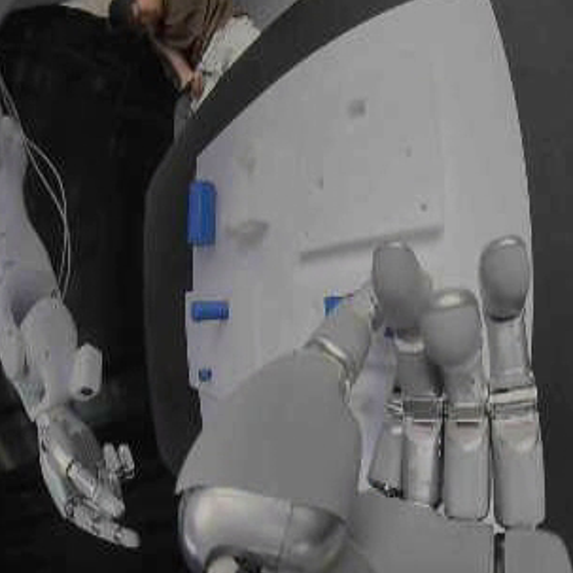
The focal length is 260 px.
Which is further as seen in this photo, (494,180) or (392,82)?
(392,82)

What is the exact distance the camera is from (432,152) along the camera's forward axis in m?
0.130

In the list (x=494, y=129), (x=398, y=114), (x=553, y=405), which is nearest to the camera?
(x=553, y=405)

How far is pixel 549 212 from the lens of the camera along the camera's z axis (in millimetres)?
87

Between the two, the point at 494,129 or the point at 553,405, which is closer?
the point at 553,405

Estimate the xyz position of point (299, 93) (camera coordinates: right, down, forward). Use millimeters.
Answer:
(5, -146, 224)

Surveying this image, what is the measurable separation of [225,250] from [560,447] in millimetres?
335

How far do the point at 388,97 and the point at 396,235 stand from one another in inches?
3.23

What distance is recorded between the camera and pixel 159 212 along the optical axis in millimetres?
562

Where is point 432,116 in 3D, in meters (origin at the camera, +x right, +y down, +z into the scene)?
(0.083, -0.089, 0.131)

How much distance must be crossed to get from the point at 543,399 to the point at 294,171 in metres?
0.228

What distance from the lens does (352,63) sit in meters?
0.181

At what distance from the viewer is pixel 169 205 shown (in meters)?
0.510

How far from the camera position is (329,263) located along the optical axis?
188 mm

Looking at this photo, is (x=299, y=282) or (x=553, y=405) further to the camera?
(x=299, y=282)

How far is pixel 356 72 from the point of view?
17.7 centimetres

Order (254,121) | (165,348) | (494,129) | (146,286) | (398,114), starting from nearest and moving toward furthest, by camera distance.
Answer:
(494,129), (398,114), (254,121), (165,348), (146,286)

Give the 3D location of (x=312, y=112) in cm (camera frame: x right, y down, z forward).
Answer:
(1.6, -12.0, 20.7)

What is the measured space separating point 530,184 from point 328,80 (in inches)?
6.69

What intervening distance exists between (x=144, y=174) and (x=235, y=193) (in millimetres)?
1417

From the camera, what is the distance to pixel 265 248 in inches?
9.69

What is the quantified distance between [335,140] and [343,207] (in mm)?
46

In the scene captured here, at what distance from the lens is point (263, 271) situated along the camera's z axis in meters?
0.247
